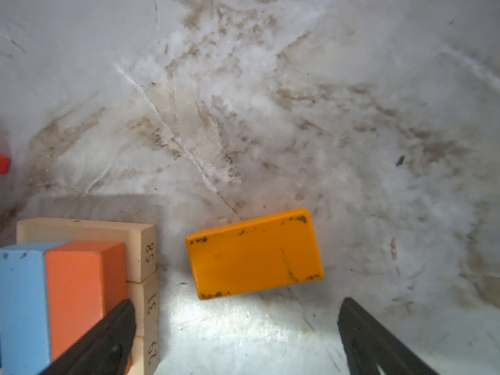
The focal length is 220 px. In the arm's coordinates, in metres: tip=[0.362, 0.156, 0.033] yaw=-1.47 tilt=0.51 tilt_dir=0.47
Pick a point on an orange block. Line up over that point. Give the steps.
Orange block: pixel (260, 253)
Going straight down, the gripper lands at: (242, 291)
Offset right in the image: about 0.010 m
Offset up in the image: about 0.023 m
Image right, in the arm's axes = (cos(yaw), sin(yaw)) = (cos(-1.47), sin(-1.47)) = (0.101, -0.995)
Image up, in the arm's axes = (-sin(yaw), cos(yaw)) = (0.995, 0.101)
Move = offset right * image right + offset up * image up = 0.010 * (0.101, -0.995) + 0.023 * (0.995, 0.101) = (0.024, -0.008) m
Goal = tip + move = (0.362, 0.156) + (0.024, -0.008) = (0.386, 0.148) m
Length of the move = sqrt(0.024^2 + (-0.008)^2) = 0.025 m
Lined up to begin with (within 0.02 m)? 0.025 >= 0.02, so no
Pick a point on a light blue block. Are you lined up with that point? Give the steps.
Light blue block: pixel (19, 263)
Going straight down, the gripper lands at: (242, 291)
Offset right in the image: about -0.096 m
Offset up in the image: about 0.019 m
Image right, in the arm's axes = (cos(yaw), sin(yaw)) = (cos(-1.47), sin(-1.47)) = (0.101, -0.995)
Image up, in the arm's axes = (-sin(yaw), cos(yaw)) = (0.995, 0.101)
Move = offset right * image right + offset up * image up = -0.096 * (0.101, -0.995) + 0.019 * (0.995, 0.101) = (0.009, 0.097) m
Goal = tip + move = (0.362, 0.156) + (0.009, 0.097) = (0.371, 0.253) m
Length of the move = sqrt(0.009^2 + 0.097^2) = 0.097 m
Lined up (within 0.02 m)? 0.097 >= 0.02, so no
